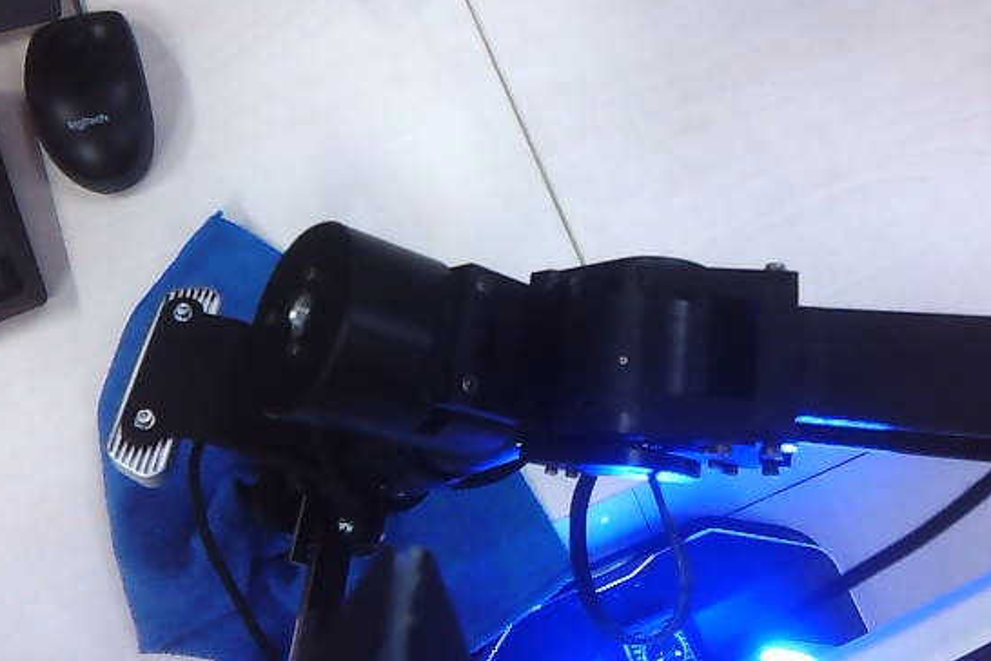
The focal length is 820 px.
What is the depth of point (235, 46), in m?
0.501
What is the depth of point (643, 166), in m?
0.498
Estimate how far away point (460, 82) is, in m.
0.506
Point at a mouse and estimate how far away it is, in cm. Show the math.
Position in the image: (89, 100)
Opposite edges: (68, 16), (110, 193)
Size in pixels = sqrt((110 - 68)**2 + (193 - 16)**2) = 182 px
Actual size ~ 10.6 cm
Distance from the camera = focal length * actual size / size in pixels = 820 * 10.6 / 182 = 47.8 cm
